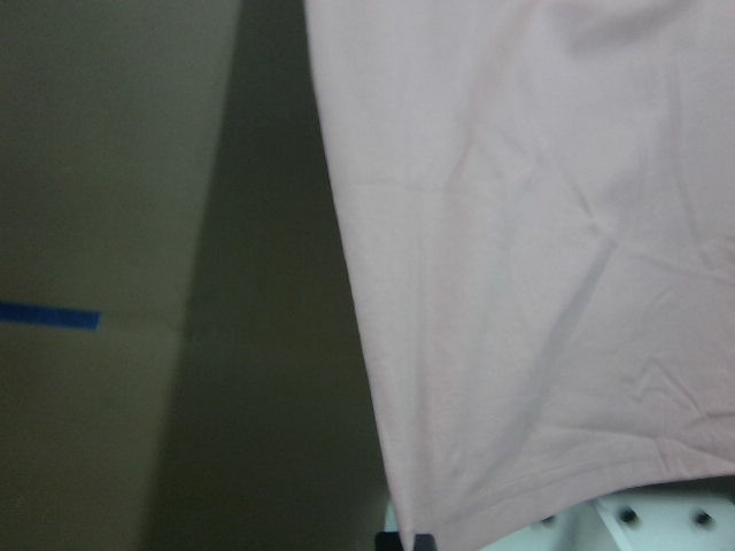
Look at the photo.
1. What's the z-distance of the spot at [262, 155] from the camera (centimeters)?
Around 28.8 centimeters.
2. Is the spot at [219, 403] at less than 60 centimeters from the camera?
yes
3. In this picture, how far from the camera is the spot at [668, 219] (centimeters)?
That's 30.6 centimeters.
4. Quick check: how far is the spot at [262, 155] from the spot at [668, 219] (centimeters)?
Roughly 23.3 centimeters in a straight line.
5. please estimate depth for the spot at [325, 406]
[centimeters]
The spot at [325, 406] sits about 30.4 centimeters away.
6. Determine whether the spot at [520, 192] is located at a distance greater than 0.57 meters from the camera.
no
